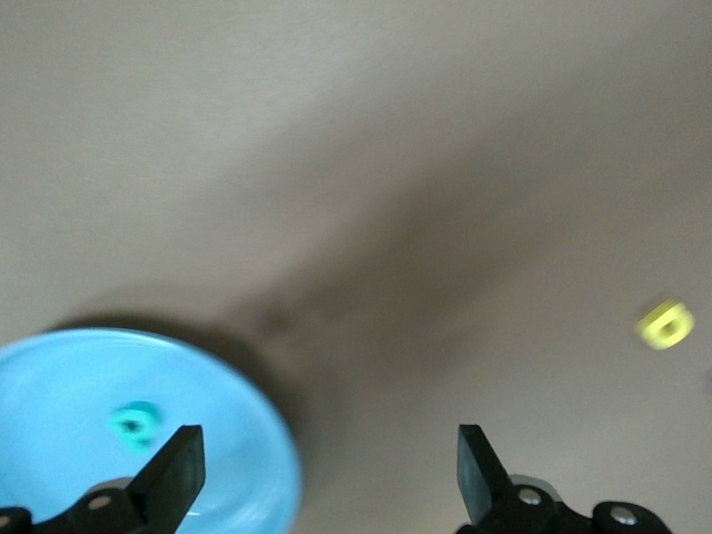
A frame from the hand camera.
The round blue plate at (223, 389) lies at roughly 24.6 cm from the camera.
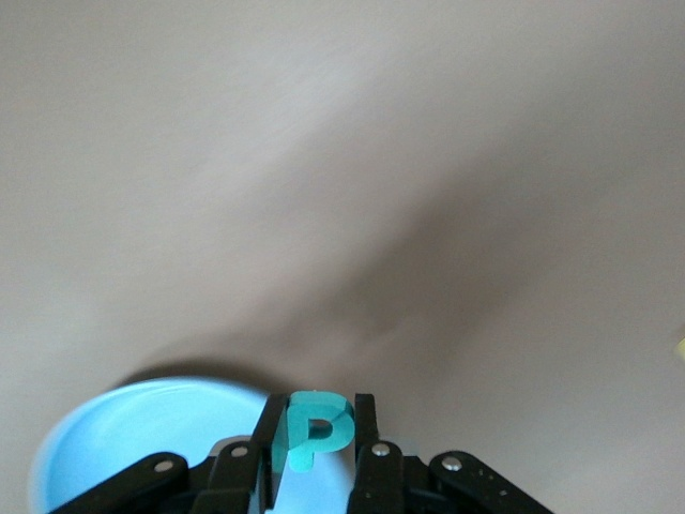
The spot at (10, 232) lies at roughly 23.6 cm from the camera.
